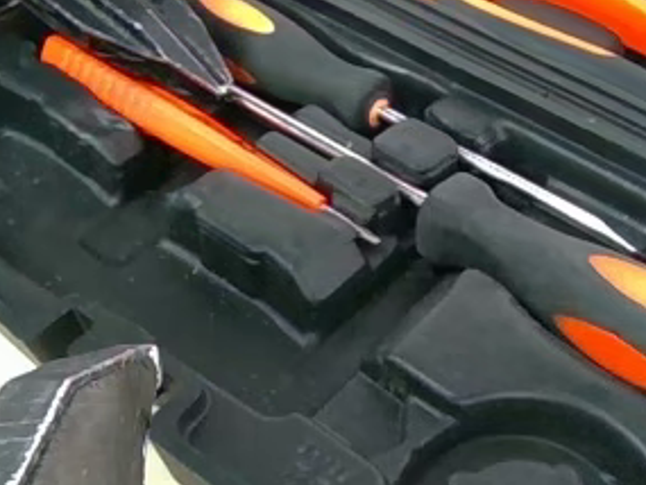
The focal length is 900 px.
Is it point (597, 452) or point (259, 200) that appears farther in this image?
point (259, 200)

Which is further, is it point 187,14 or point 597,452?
point 187,14

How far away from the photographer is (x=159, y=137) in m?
0.258

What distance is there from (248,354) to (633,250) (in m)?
0.102

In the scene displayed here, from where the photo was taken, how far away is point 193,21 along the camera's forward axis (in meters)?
0.267

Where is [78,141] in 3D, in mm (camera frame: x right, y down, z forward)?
(-67, -27, 257)

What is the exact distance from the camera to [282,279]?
0.726 feet

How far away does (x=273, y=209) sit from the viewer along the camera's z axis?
0.231 metres

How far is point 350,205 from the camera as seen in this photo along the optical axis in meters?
0.232

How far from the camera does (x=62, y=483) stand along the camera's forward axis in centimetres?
7.0

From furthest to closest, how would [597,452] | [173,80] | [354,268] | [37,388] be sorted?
[173,80] > [354,268] > [597,452] > [37,388]

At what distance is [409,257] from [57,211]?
97 millimetres

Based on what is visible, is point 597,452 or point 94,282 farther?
point 94,282

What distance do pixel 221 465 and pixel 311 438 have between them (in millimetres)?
20

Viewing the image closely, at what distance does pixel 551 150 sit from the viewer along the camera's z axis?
0.810ft

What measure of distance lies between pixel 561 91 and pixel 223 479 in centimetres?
14.6

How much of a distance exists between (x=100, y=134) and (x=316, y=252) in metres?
0.075

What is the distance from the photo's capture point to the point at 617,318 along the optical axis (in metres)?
0.201

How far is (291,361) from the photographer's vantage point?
0.719ft

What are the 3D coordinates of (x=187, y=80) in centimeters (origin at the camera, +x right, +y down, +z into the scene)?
(-3.8, -4.5, 26.2)

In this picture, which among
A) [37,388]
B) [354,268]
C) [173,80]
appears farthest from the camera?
[173,80]

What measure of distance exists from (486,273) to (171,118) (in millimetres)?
98

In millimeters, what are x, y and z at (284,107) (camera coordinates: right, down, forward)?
(-11, -39, 273)
